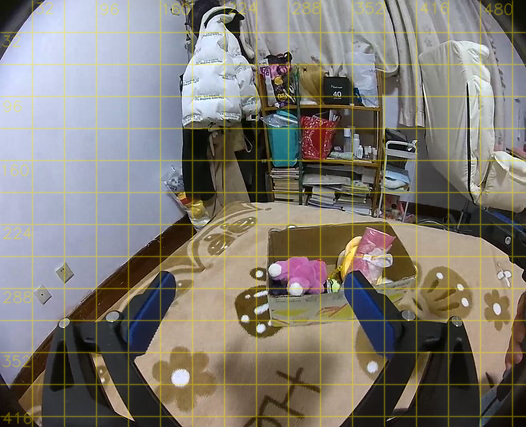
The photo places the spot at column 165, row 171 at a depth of forty-eight inches.
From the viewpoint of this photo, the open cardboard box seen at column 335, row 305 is eleven inches away.
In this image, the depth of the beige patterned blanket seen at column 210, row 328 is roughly thirteen inches.
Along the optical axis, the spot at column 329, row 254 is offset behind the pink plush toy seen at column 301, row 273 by five inches.
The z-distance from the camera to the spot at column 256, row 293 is fifteen inches.
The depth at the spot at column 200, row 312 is fourteen inches.
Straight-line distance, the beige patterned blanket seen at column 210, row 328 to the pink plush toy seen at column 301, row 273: eight inches.
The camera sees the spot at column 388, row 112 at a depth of forty inches.
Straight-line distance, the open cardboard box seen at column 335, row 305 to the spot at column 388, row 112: fifty-two inches.
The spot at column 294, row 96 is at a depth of forty inches.
